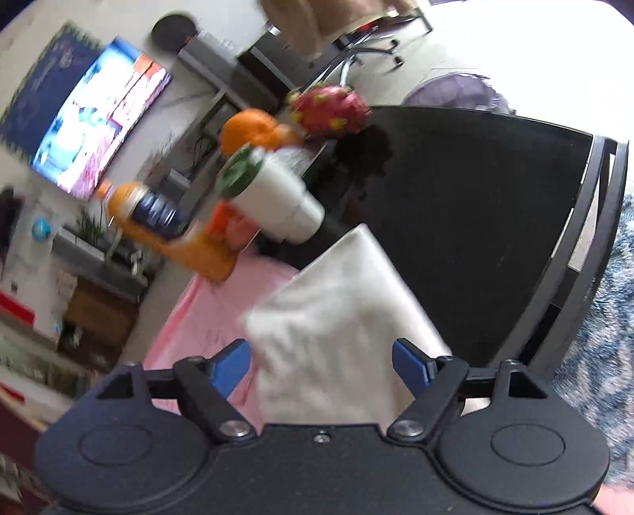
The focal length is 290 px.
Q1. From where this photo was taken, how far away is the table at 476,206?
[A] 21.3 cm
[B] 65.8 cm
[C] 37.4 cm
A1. A

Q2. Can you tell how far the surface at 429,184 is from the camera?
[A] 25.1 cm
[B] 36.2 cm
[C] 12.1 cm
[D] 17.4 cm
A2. A

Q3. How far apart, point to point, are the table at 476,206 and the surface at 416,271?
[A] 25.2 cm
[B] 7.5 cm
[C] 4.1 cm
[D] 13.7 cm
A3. B

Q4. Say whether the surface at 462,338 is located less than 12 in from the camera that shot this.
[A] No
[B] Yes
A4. B

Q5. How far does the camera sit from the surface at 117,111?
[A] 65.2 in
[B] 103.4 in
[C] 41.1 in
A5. A

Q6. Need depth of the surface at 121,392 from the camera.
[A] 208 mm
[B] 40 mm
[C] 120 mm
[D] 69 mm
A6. D

